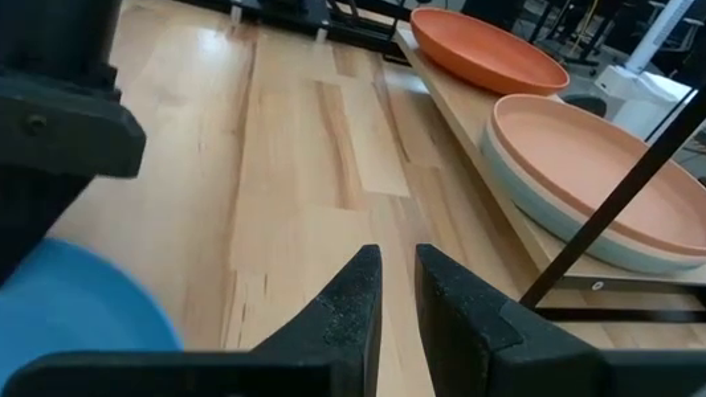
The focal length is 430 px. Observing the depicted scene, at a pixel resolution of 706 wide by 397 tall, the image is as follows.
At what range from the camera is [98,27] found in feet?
0.566

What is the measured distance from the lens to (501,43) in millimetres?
556

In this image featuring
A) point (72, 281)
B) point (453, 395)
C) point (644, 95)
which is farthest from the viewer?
point (644, 95)

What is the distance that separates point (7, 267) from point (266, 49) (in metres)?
0.362

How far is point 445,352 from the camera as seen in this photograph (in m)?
0.078

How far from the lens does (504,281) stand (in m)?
0.307

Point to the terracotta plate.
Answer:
(609, 184)

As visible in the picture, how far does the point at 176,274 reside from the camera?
23.3 cm

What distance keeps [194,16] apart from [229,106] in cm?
19.1

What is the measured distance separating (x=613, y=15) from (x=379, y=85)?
4030 millimetres

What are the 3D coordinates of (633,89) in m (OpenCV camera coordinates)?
(1.653, -0.643, 2.452)

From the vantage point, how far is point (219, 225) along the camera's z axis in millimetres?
267

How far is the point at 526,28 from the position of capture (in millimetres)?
3937

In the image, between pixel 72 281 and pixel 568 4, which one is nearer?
pixel 72 281

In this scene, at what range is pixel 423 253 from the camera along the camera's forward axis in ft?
0.322

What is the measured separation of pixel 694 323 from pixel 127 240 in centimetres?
41.8

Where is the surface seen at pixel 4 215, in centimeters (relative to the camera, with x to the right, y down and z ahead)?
(-13.8, 0.6, 17.2)

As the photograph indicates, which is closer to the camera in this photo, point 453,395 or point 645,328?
point 453,395
